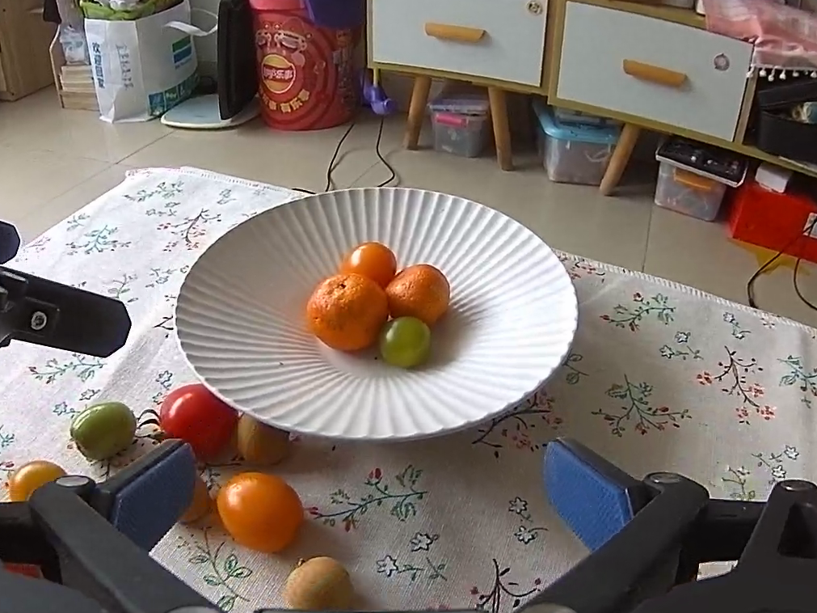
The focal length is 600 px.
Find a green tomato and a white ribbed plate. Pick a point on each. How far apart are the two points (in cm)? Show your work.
Green tomato: pixel (407, 338), depth ≈ 30.5 cm
White ribbed plate: pixel (506, 331), depth ≈ 30.9 cm
Difference across the image ≈ 5.2 cm
Depth difference = 30.9 - 30.5 = 0.4 cm
Total distance = √(difference across the image² + depth difference²) = √(5.2² + 0.4²) = 5.2 cm
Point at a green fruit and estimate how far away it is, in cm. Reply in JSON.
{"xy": [102, 429], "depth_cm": 26.7}
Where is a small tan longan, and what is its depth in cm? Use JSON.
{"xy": [317, 583], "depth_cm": 20.6}
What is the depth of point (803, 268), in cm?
95.9
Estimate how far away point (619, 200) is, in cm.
116.0
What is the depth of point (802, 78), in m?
0.812
